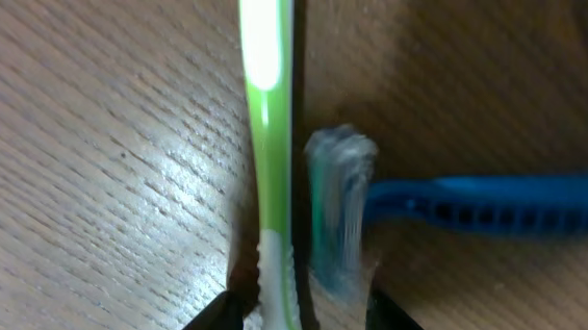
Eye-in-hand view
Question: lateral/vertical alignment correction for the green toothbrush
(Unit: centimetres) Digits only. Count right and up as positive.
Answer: [-0.3, +6.2]

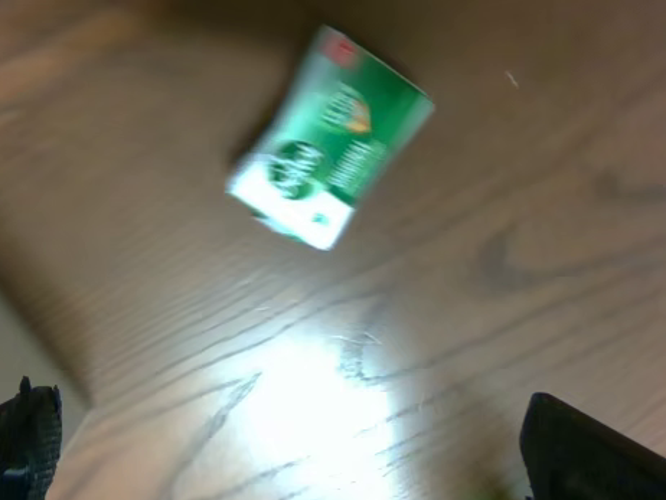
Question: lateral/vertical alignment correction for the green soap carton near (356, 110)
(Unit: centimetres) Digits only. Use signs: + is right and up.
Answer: [+2.8, +4.5]

